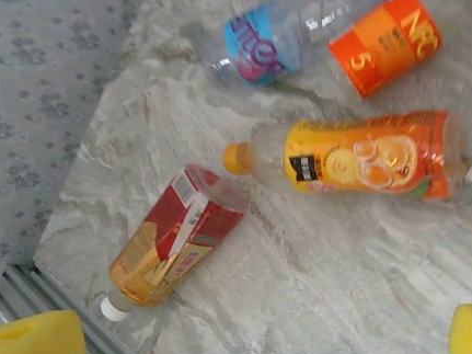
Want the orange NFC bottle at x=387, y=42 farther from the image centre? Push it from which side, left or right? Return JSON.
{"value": "left"}
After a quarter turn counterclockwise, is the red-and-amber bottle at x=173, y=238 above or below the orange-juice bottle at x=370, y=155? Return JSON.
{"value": "below"}
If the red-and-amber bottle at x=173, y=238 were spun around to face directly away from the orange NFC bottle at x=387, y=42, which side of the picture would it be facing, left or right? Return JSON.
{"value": "left"}
